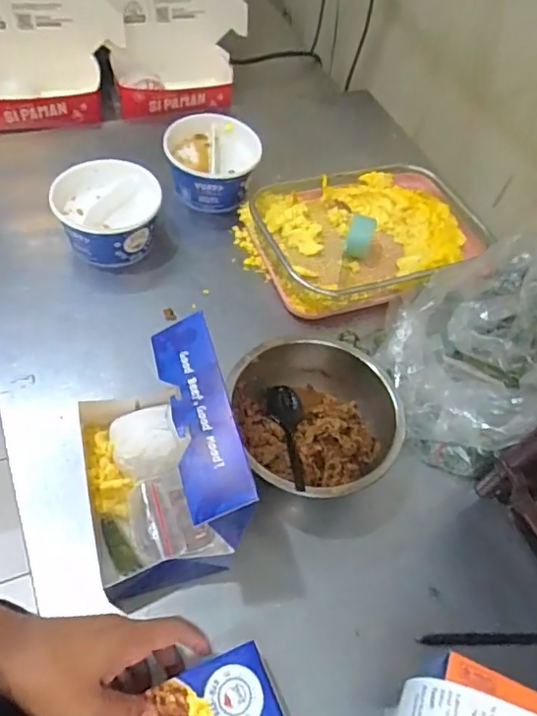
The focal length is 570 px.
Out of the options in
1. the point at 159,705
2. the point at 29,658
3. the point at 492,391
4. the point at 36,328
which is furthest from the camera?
the point at 36,328

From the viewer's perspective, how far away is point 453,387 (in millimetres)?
583

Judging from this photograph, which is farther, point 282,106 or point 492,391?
point 282,106

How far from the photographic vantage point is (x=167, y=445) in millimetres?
520

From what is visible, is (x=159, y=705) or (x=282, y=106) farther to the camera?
(x=282, y=106)

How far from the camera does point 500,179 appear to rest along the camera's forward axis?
1.015 m

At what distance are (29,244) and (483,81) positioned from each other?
0.810 m

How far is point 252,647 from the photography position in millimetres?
432

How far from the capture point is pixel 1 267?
2.217 feet

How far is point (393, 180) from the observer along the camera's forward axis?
777 millimetres

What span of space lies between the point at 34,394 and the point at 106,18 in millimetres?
619

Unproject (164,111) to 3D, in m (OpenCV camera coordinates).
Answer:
(-0.161, -0.382, 0.887)

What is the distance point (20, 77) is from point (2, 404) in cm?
57.7

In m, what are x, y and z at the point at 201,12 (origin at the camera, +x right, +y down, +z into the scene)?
(-0.105, -0.539, 0.892)

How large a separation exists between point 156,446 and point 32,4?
0.716 m

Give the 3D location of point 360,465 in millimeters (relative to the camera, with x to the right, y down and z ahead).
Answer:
(89, 104, 552)

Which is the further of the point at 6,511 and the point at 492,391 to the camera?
the point at 6,511

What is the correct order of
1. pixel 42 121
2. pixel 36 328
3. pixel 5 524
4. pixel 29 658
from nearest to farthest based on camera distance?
pixel 29 658
pixel 36 328
pixel 42 121
pixel 5 524

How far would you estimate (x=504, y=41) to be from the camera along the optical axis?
37.60 inches

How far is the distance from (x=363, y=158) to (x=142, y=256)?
442 millimetres

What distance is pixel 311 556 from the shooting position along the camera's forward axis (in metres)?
0.525

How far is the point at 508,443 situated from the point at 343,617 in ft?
0.709

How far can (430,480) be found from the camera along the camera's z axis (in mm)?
603
